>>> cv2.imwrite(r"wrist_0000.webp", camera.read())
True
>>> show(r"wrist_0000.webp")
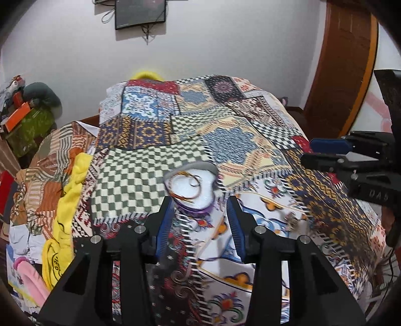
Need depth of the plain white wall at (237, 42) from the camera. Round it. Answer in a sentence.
Its depth is about 109 centimetres.
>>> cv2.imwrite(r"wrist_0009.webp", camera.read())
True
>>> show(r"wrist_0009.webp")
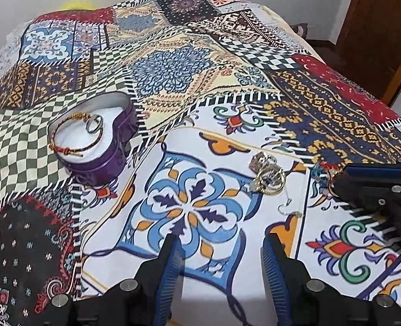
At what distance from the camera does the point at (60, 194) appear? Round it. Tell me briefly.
Close to 21 centimetres.
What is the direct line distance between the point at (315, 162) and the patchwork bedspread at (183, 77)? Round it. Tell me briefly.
Estimated: 20 centimetres.
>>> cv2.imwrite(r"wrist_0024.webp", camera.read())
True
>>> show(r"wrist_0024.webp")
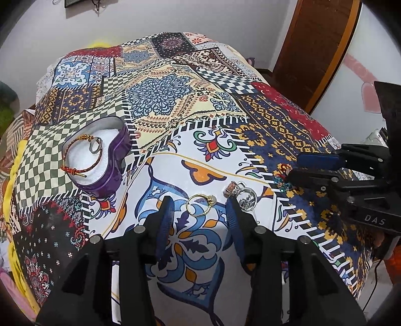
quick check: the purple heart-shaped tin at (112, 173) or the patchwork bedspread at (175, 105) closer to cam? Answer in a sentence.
The purple heart-shaped tin is closer.
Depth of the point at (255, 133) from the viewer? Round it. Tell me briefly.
Around 19 centimetres.
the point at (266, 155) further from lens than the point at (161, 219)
yes
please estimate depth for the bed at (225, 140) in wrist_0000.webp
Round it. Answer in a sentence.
The depth is 38 centimetres.
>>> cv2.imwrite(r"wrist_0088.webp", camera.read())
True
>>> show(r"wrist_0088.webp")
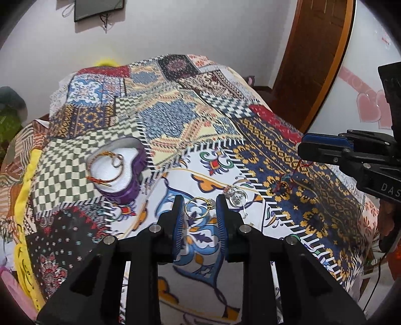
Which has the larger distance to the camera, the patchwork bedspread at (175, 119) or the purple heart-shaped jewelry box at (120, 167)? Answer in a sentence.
My answer is the patchwork bedspread.
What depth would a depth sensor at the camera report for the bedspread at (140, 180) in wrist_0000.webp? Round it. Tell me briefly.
Somewhere near 28 centimetres.
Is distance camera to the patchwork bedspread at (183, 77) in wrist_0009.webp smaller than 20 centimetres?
no
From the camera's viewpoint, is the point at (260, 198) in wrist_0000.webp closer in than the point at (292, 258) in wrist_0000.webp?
no
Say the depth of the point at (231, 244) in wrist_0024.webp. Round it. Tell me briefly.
Close to 10 centimetres.
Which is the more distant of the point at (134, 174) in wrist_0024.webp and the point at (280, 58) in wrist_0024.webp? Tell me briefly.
Farther: the point at (280, 58) in wrist_0024.webp
